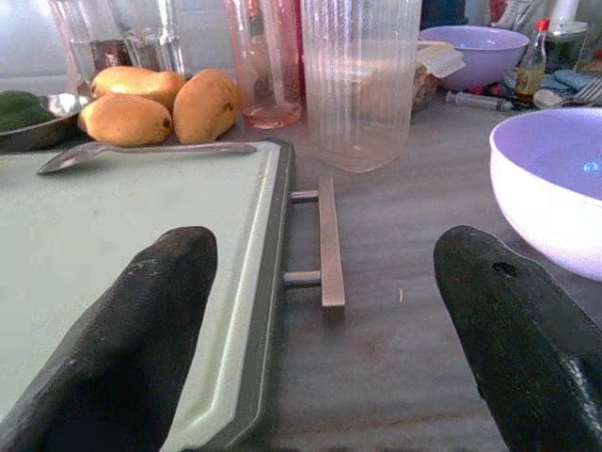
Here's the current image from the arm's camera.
More than 40 centimeters between the camera and the surface at x=560, y=120? Return a boolean.
false

What's the distance to the surface at x=437, y=401 from the camera position?
15.4 centimeters

From this vantage point, how far off is the surface at x=96, y=191?
29.0 centimeters

For this photo, is the surface at x=189, y=266 or the surface at x=289, y=223 closer to the camera?
the surface at x=189, y=266

Looking at this photo, would you say the surface at x=561, y=251 is nearer to the camera than the surface at x=514, y=17? Return a boolean.
true

